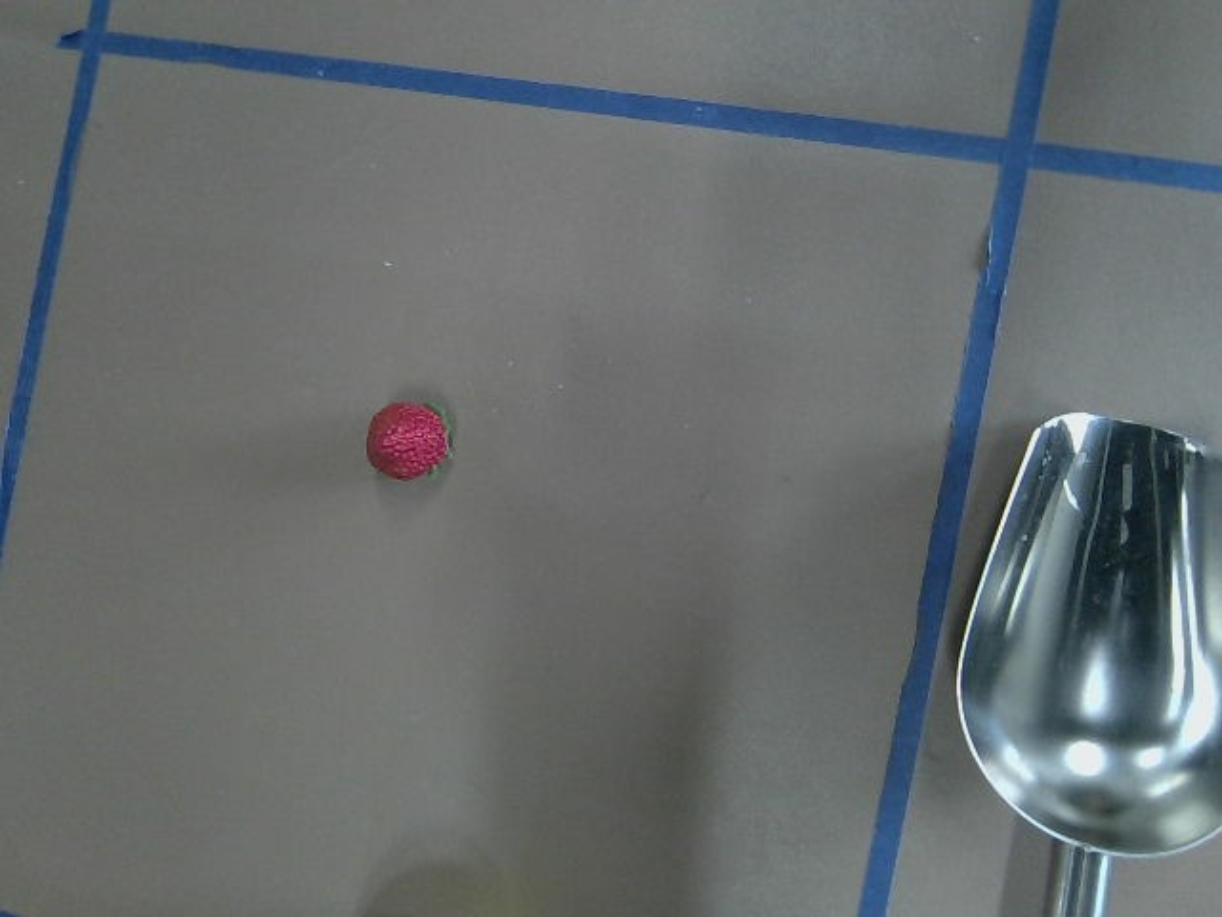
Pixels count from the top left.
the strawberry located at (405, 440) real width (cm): 3
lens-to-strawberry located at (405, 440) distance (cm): 34
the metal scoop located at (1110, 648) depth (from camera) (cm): 30
